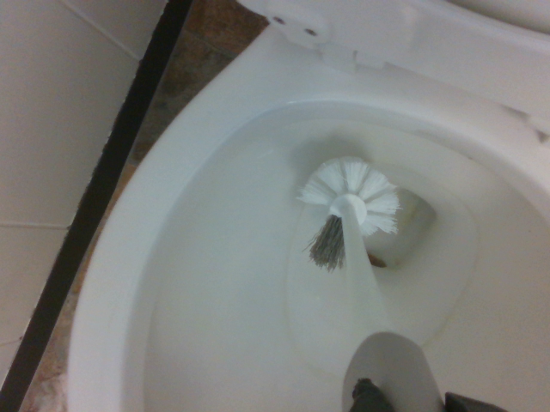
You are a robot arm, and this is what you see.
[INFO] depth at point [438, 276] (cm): 51.7
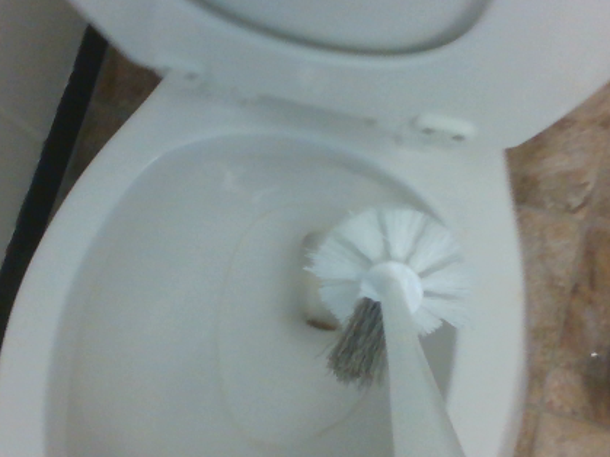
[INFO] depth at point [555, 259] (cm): 92.1
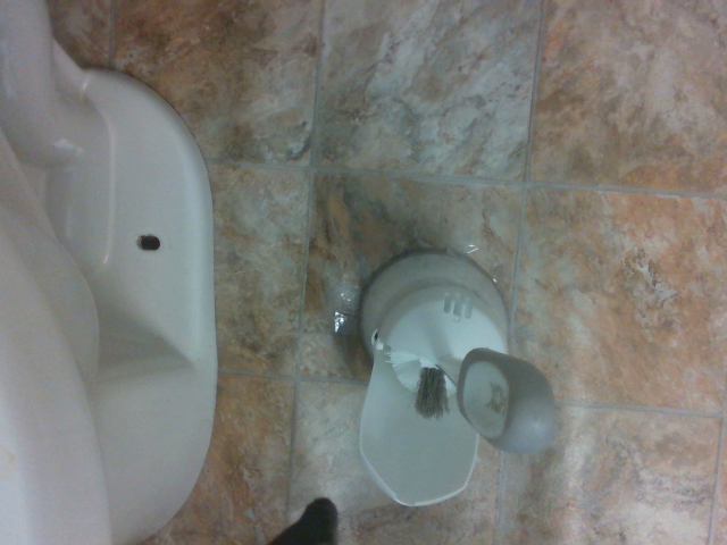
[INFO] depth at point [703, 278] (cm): 60.9
